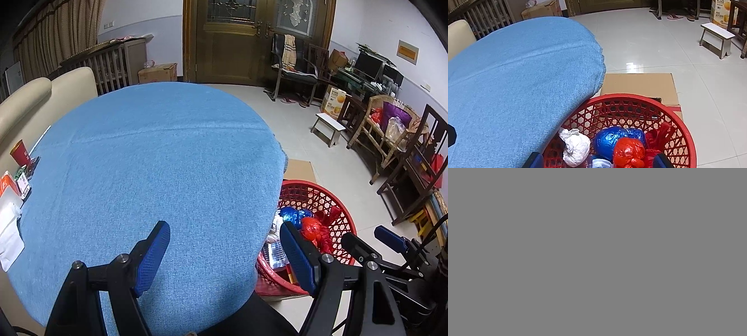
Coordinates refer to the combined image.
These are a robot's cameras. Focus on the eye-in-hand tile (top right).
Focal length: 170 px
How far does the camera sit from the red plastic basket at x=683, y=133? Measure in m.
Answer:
0.243
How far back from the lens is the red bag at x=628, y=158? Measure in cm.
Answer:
25.0
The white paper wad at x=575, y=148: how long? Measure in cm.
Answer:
6.2
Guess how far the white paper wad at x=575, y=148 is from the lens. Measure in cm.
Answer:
27.3
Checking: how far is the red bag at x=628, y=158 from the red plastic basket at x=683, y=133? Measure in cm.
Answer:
9.6
